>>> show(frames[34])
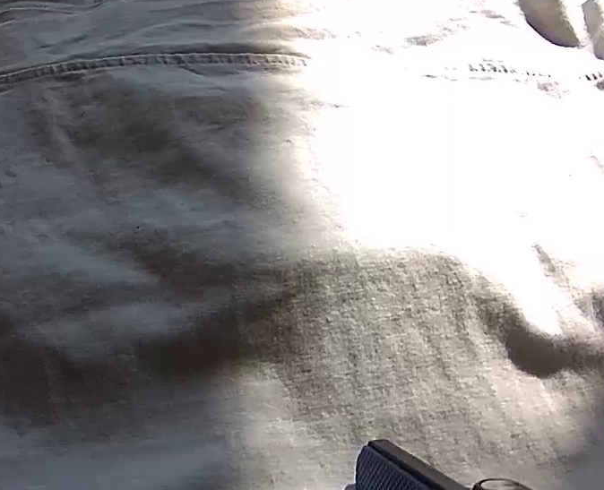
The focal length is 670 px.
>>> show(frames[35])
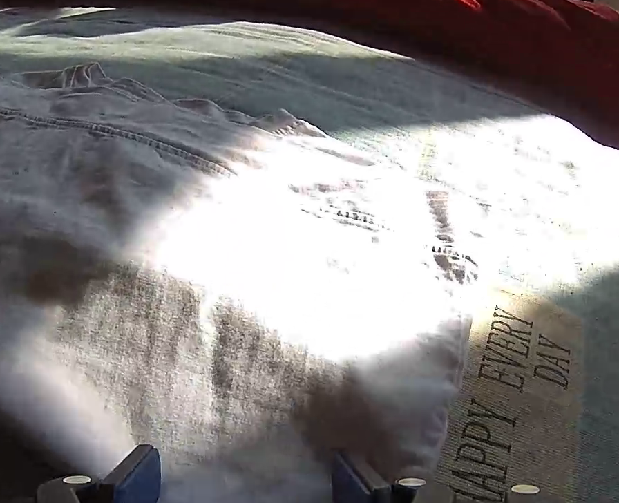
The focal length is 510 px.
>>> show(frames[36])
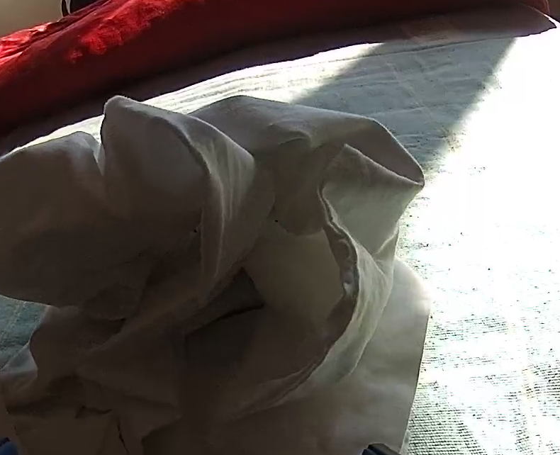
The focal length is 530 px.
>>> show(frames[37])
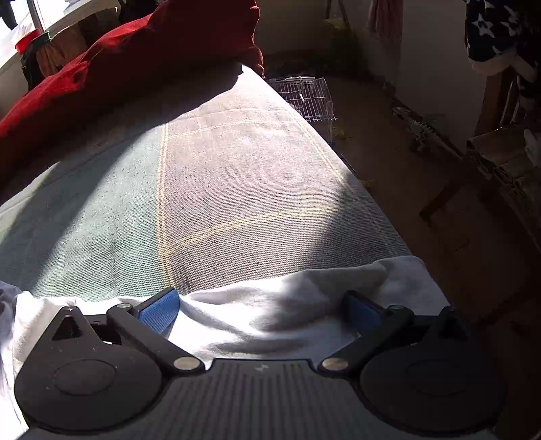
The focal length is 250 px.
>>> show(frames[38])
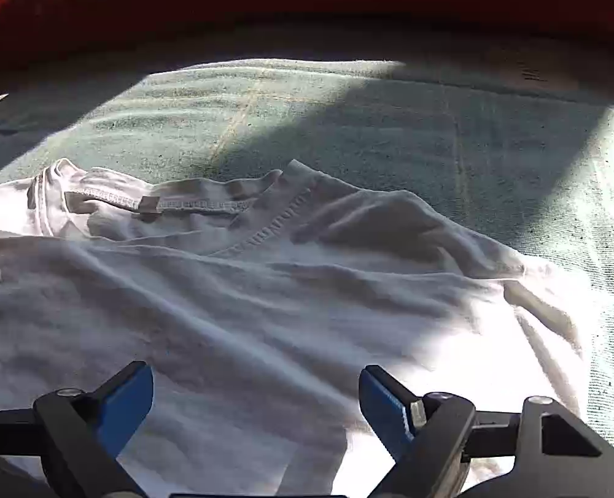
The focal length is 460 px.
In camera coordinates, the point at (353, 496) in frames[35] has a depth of 11.2 cm.
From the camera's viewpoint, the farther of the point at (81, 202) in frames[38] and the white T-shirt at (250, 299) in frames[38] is the point at (81, 202) in frames[38].
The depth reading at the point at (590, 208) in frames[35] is 39.6 cm.
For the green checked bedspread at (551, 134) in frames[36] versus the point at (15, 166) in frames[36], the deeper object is the green checked bedspread at (551, 134) in frames[36].
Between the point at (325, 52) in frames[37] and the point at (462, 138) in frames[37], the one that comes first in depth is the point at (462, 138) in frames[37].
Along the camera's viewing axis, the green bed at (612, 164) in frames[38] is 27.6 cm out.
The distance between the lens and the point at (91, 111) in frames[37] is 34.3 cm.
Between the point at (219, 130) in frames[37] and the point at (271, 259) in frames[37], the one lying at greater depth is the point at (219, 130) in frames[37].
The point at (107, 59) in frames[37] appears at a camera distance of 29.1 cm.
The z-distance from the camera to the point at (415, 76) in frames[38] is 36.3 cm.
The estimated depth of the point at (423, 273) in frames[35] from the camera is 24.6 cm.
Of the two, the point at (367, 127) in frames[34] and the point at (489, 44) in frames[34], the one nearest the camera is the point at (367, 127) in frames[34].
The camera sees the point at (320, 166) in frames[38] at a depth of 28.4 cm.
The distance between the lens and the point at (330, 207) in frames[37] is 17.8 cm.
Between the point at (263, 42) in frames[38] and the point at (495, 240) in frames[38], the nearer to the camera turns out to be the point at (495, 240) in frames[38].
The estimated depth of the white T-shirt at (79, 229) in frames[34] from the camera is 19.1 cm.
